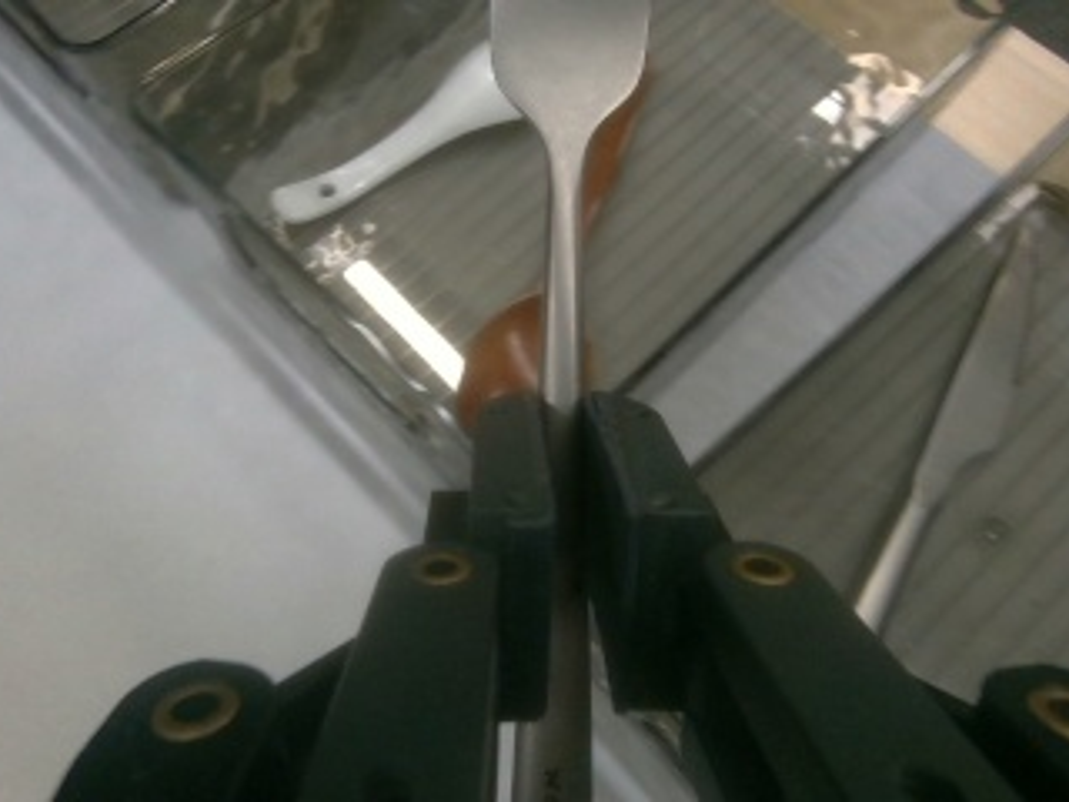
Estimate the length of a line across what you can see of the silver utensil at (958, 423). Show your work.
Actual span: about 2.1 cm
Edge pixels: (938, 415), (996, 440)
Apparent span = sqrt((996 - 938)^2 + (440 - 415)^2) = 63 px
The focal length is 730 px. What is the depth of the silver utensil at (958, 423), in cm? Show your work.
Depth = focal length * actual span / apparent span = 730 * 2.1 / 63 = 24.3 cm
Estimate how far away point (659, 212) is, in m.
0.27
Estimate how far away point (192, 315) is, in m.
0.26
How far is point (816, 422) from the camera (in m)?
0.25
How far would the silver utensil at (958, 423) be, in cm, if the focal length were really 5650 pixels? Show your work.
Depth = focal length * actual span / apparent span = 5650 * 2.1 / 63 = 188.3 cm
